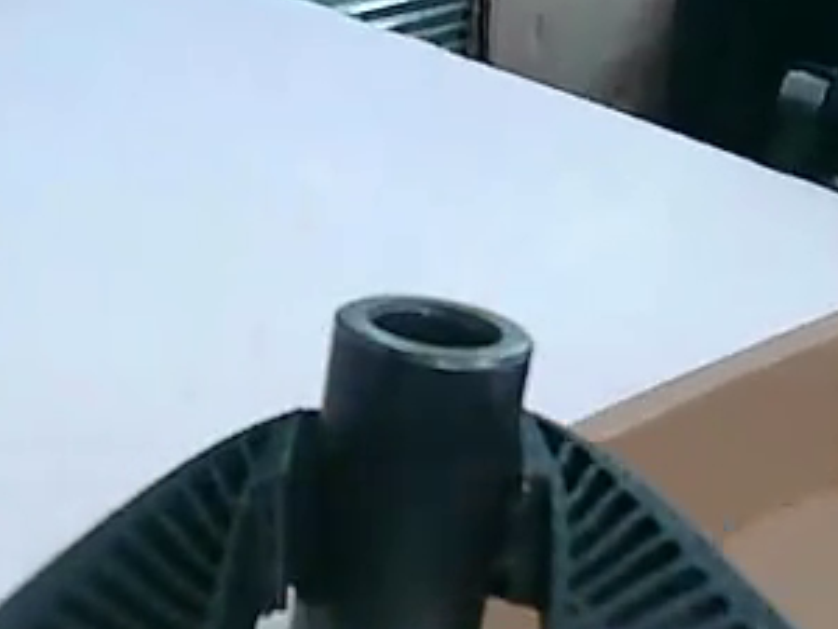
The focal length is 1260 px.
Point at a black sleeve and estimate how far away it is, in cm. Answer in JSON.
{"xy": [420, 381], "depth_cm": 11.5}
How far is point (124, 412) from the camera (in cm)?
29.0
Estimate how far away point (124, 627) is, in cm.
9.6
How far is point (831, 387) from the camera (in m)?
0.26
